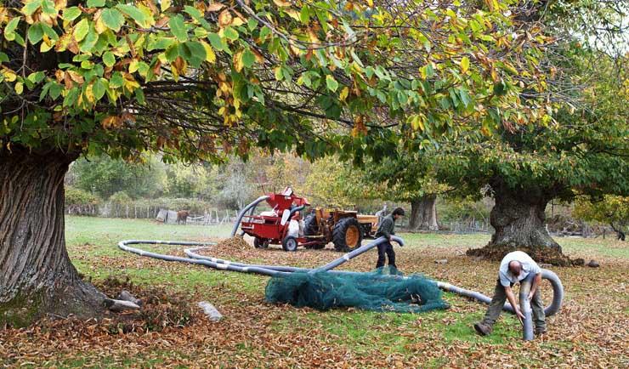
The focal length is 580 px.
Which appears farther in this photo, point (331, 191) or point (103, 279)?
point (331, 191)

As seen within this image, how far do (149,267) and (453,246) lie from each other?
13563 mm

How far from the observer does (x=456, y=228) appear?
38594 millimetres

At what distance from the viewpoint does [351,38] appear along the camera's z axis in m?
4.05

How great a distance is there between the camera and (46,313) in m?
5.90

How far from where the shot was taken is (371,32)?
4895 mm

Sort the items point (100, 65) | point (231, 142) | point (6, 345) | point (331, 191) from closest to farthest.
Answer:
1. point (100, 65)
2. point (6, 345)
3. point (231, 142)
4. point (331, 191)

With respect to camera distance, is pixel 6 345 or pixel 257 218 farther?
pixel 257 218

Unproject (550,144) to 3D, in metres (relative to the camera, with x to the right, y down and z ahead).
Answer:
(4.97, -0.85, 12.20)

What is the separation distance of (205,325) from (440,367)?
8.39ft

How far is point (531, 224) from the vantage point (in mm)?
14836

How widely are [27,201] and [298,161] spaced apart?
36.9m

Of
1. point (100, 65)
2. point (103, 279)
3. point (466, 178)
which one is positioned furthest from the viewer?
point (466, 178)

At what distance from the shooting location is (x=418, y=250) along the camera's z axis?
755 inches

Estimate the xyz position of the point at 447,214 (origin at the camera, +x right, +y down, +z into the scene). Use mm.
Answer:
(9674, 2194, 42156)

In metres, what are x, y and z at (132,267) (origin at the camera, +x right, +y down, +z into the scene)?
(-3.53, 1.61, 11.23)

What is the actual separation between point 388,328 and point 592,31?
7.05 metres

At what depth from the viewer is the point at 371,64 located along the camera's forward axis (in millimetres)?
5230

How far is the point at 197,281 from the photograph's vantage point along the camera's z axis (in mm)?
9594

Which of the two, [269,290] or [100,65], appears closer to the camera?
[100,65]

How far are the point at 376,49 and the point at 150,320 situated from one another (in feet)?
11.7

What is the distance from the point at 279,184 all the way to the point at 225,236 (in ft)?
52.4

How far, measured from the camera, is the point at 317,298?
7.45 metres
